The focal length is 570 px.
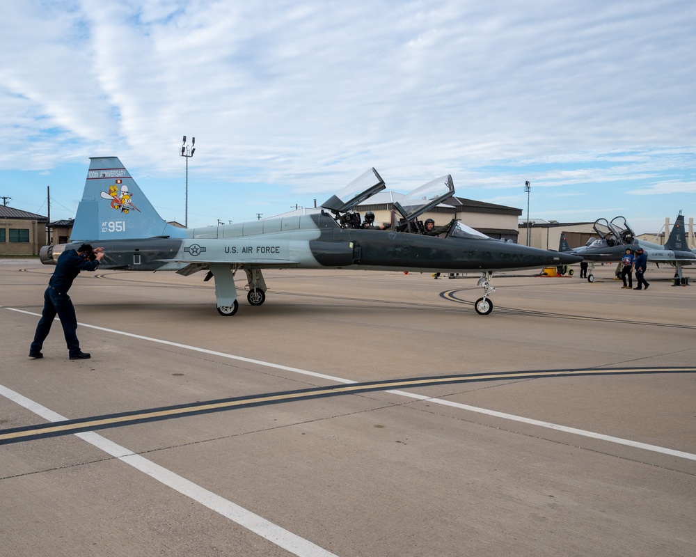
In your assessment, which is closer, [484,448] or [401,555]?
[401,555]

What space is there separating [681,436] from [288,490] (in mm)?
3479

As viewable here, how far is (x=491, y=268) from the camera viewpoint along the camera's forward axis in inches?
544

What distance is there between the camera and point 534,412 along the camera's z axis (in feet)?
18.6

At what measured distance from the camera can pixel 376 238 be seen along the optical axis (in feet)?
45.2

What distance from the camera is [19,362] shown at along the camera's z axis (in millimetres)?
7824

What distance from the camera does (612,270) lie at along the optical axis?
46.8 meters

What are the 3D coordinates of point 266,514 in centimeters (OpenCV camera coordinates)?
(-48, 141, 342)

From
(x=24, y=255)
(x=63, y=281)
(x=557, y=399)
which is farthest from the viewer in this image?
(x=24, y=255)

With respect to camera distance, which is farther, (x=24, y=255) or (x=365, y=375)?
(x=24, y=255)

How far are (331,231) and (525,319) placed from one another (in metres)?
5.12

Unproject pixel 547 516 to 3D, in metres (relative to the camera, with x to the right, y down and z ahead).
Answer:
(1.21, 1.44, 3.46)

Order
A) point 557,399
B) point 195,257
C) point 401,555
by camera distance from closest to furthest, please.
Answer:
point 401,555, point 557,399, point 195,257

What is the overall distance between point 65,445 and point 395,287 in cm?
1943

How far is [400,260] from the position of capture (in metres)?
13.7

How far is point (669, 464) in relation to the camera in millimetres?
4293

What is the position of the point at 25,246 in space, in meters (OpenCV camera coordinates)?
(-44.40, -4.45, 78.81)

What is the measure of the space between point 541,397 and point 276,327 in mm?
6393

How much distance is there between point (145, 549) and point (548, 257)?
12554 mm

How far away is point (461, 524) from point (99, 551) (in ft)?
6.56

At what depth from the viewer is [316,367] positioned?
7.67 m

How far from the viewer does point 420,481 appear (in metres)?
3.95

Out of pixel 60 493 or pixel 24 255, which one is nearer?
pixel 60 493
